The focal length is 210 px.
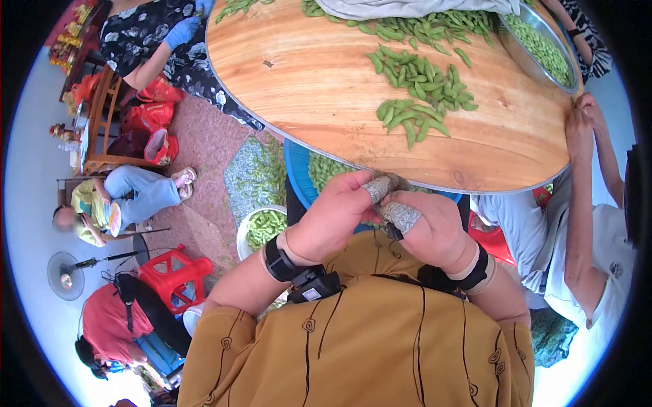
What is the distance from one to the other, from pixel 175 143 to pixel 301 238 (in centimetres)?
166.7

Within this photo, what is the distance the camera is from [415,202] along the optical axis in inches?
7.56

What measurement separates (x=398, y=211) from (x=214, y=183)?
1333 millimetres

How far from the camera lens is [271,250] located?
239 mm

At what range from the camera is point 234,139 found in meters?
1.210

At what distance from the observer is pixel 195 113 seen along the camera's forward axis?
1280mm

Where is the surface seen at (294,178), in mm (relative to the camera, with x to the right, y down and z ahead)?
(-65, -43, 462)

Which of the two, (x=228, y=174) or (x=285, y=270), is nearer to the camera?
(x=285, y=270)

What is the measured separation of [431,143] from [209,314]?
390 millimetres

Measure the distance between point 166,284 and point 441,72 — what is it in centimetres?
142.3

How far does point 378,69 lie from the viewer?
0.271 m

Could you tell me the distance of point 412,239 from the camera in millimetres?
175

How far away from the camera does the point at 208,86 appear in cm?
59.7

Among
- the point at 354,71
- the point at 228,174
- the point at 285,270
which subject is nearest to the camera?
the point at 285,270

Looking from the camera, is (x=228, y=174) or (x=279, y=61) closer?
(x=279, y=61)

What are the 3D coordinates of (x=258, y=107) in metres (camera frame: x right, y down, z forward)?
(-0.111, -0.153, 0.322)

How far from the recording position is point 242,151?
46.86 inches

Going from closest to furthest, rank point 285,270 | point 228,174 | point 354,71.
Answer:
point 285,270 → point 354,71 → point 228,174

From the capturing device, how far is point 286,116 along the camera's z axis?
1.017ft

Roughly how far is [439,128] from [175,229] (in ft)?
5.922

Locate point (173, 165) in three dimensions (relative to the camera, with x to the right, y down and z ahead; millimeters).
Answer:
(-1232, -270, 1381)

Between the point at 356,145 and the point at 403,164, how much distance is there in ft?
0.230
